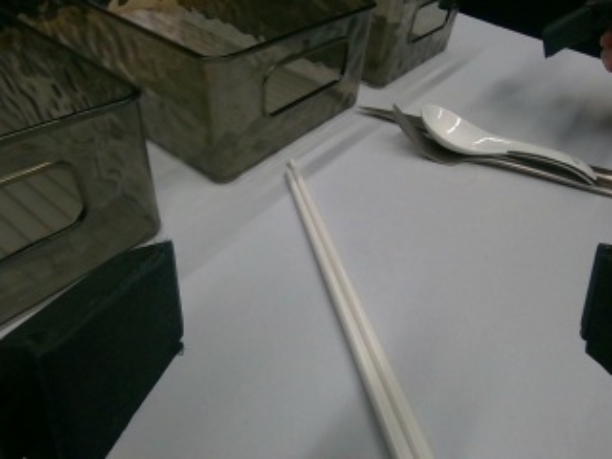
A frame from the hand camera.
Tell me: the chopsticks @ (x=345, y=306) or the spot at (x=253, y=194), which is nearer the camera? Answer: chopsticks @ (x=345, y=306)
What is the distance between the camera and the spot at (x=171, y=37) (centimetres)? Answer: 39.3
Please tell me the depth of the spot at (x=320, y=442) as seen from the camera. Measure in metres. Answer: 0.157
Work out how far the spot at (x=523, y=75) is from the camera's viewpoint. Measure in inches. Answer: 16.1
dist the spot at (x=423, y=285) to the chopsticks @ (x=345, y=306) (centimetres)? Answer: 4.5
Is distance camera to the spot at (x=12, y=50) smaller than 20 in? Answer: Yes
